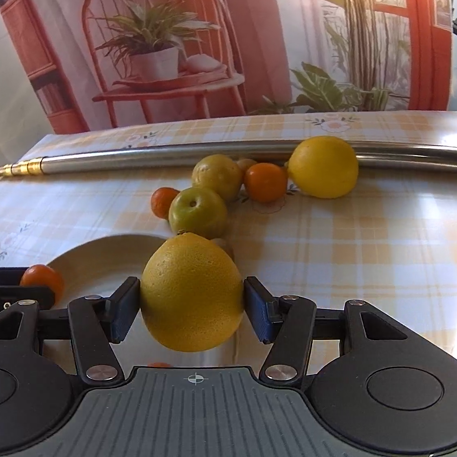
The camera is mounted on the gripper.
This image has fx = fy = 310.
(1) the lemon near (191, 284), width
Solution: 4.3 cm
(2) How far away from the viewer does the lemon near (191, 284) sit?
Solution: 12.0 cm
